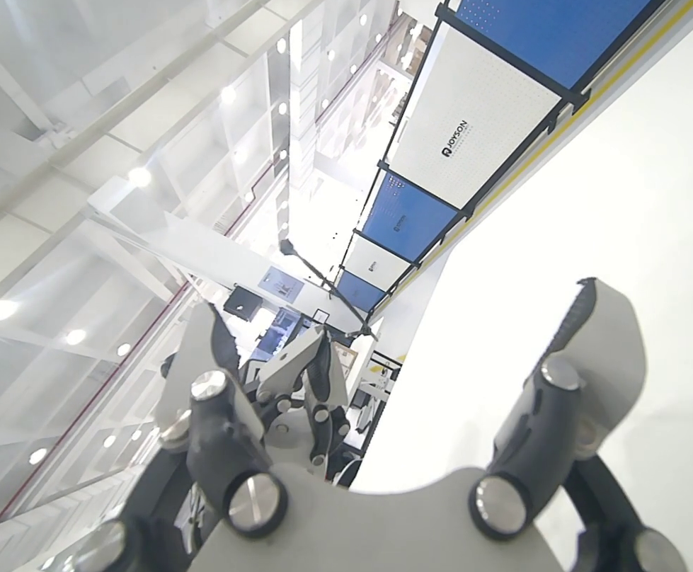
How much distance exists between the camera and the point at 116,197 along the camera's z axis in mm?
3179

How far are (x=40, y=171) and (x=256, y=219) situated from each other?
283.8 centimetres

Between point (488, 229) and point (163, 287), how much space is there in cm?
514.5

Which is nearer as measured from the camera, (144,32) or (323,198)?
(144,32)

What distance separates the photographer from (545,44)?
1237mm

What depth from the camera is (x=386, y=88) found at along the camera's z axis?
18.143 feet

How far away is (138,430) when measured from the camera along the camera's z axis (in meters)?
5.639

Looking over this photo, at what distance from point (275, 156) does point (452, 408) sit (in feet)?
18.712

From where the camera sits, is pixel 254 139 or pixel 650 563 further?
pixel 254 139

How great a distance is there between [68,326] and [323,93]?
180.75 inches

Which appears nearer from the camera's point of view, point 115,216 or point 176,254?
point 115,216

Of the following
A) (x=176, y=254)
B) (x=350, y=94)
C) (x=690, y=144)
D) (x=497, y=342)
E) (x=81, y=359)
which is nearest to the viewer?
(x=690, y=144)

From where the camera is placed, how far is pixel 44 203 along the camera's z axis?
3.044m

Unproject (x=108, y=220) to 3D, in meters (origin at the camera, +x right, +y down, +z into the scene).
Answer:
(-2.118, -0.612, 3.368)

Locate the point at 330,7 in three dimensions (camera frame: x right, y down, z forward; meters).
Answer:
(-0.183, -3.958, 4.510)

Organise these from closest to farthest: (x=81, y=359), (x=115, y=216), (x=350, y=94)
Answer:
(x=115, y=216)
(x=81, y=359)
(x=350, y=94)

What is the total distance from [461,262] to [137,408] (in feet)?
20.242

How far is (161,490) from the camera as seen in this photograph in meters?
0.081

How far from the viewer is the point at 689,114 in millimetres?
208

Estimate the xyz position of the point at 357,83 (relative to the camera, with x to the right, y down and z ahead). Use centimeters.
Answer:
(24.4, -354.0, 546.2)

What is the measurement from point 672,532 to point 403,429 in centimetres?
37.4

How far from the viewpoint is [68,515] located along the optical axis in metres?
4.767

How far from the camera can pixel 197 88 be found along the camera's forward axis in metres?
3.474
